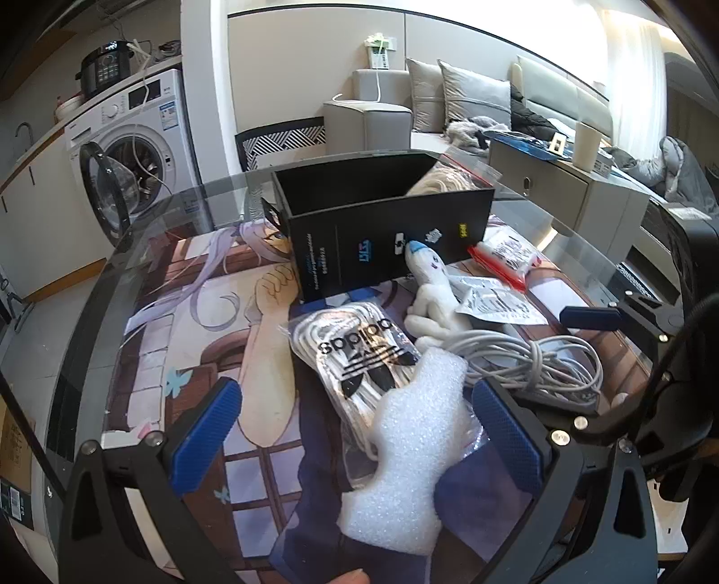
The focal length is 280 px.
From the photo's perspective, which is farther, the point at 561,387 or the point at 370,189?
the point at 370,189

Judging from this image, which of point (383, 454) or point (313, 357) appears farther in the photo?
point (313, 357)

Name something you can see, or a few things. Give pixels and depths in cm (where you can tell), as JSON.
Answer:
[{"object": "blue cap", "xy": [416, 247], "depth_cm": 19.8}, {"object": "washing machine", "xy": [134, 148]}, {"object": "black box", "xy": [382, 225], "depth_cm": 19.2}, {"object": "coiled white cable", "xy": [530, 364]}]

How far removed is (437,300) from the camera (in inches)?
6.73

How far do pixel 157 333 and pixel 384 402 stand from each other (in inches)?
8.03

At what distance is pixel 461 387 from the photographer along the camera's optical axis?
11.4cm

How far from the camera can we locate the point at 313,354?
0.493 ft

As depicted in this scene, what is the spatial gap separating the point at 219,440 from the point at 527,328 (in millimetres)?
215

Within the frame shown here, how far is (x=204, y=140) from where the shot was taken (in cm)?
85.4

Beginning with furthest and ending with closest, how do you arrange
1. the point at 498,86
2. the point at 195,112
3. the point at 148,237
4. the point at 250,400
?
the point at 498,86 → the point at 195,112 → the point at 148,237 → the point at 250,400

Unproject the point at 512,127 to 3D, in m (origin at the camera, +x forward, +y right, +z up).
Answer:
(1.268, 0.960, 1.059)

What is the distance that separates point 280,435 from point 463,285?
16.3 cm

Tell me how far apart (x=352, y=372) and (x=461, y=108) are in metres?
1.48

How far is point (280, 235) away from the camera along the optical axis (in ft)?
0.97

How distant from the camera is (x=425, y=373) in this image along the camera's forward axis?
0.370ft

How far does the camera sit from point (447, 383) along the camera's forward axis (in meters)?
0.11

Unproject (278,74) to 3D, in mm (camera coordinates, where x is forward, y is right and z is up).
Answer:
(1118, -443, 1252)

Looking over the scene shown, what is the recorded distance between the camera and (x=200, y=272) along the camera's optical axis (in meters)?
0.25
